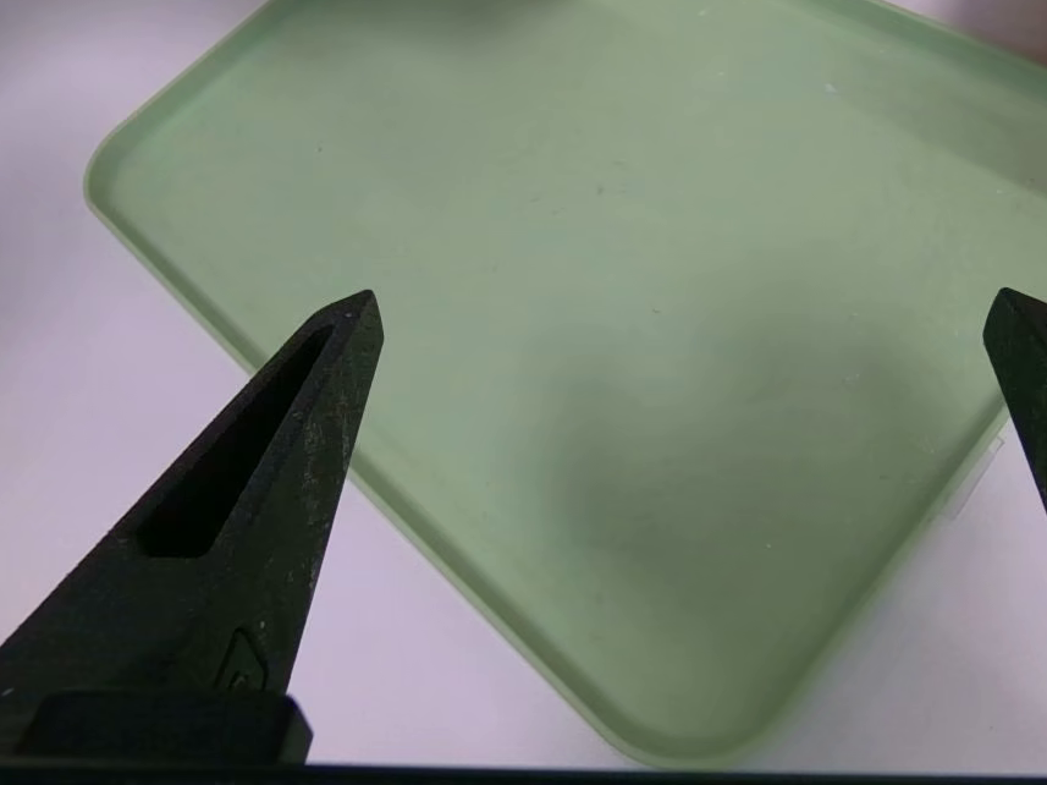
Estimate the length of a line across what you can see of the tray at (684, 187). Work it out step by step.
Real size ≈ 27.2 cm
Opposite edges: (373, 497), (876, 1)
Apparent size = √((876 − 373)² + (497 − 1)²) = 706 px
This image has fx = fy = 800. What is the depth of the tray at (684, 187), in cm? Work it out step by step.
Distance from the camera = focal length × real size ÷ apparent size = 800 × 27.2 ÷ 706 = 30.8 cm
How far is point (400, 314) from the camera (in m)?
0.302
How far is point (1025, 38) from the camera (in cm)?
30.6
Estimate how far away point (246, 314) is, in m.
0.318
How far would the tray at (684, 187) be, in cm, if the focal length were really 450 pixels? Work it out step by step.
Distance from the camera = focal length × real size ÷ apparent size = 450 × 27.2 ÷ 706 = 17.3 cm
